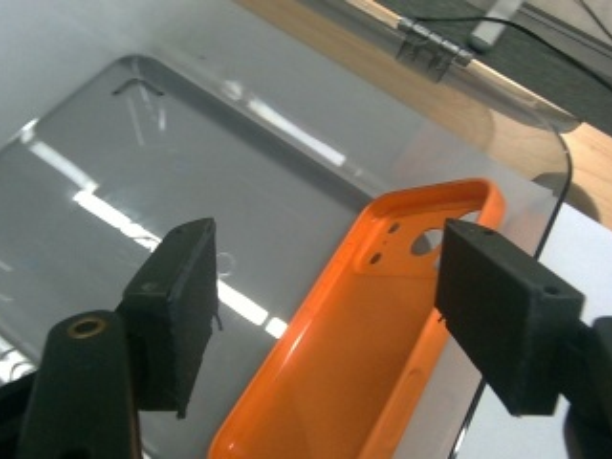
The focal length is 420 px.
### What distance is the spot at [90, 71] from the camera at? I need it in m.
It's roughly 0.242 meters from the lens.

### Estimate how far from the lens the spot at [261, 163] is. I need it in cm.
Roughly 23.5 centimeters.

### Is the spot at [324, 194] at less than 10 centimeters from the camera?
nope

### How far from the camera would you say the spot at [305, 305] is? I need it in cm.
That's 20.2 centimeters.

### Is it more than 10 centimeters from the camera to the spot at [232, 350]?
yep

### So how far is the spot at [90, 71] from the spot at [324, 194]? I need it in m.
0.158 meters

